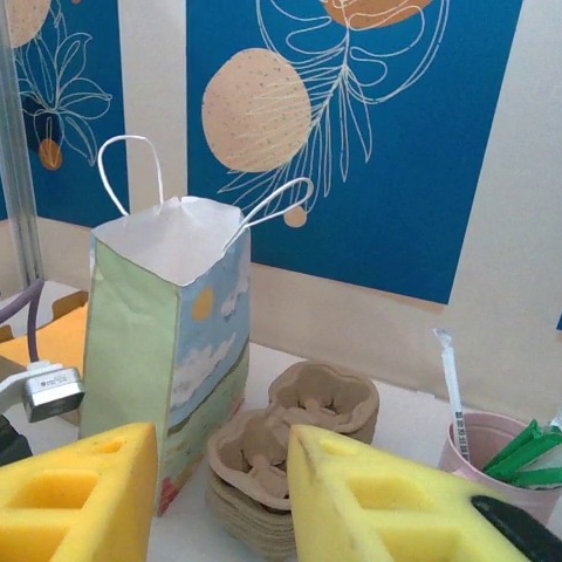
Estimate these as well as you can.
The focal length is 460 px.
From the wrist camera view, is the bag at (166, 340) on the gripper's left side?
(a) No (b) Yes
b
Compute the distance along the gripper's forward axis from the finger tips to the bag.
(a) 42 cm (b) 14 cm (c) 72 cm (d) 24 cm
d
